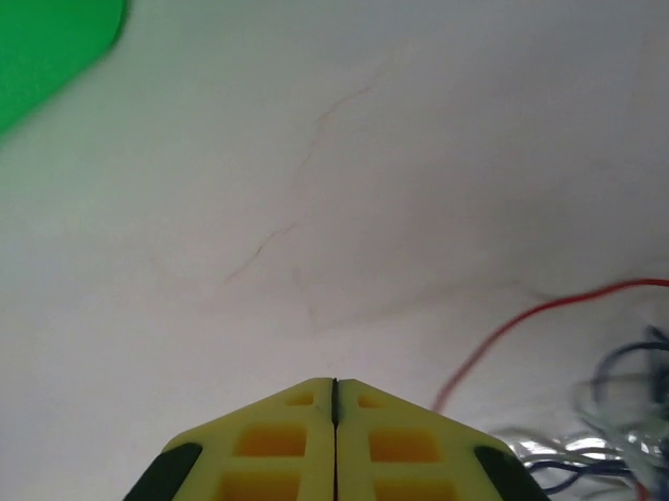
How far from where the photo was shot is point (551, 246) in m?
0.134

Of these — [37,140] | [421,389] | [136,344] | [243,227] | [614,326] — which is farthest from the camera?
[37,140]

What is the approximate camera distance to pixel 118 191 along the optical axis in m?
0.209

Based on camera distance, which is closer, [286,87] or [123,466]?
[286,87]

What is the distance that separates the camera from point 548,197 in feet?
0.438

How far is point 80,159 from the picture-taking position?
0.219 m

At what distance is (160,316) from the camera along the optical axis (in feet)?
0.660

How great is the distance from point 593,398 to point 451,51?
0.123 metres

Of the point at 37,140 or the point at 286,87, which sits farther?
the point at 37,140

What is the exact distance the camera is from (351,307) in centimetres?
16.2

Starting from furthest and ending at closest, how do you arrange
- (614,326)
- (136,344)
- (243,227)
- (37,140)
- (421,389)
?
(37,140) → (136,344) → (243,227) → (421,389) → (614,326)

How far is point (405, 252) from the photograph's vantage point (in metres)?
0.153

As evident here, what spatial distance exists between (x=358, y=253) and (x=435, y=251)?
0.095 feet

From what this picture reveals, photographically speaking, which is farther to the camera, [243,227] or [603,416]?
[243,227]

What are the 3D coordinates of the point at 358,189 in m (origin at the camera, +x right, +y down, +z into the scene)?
(0.009, -0.023, 0.159)

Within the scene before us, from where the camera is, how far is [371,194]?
0.157 metres

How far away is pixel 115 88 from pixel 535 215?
201mm

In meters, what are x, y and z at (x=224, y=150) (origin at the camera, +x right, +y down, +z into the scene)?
(-0.048, -0.044, 0.182)

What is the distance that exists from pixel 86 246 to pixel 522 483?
0.230m

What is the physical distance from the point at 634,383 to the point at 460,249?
6.5 centimetres

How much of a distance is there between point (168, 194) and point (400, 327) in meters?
0.123

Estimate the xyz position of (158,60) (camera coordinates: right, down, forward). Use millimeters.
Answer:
(-83, -90, 195)

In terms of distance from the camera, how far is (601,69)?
0.414 feet
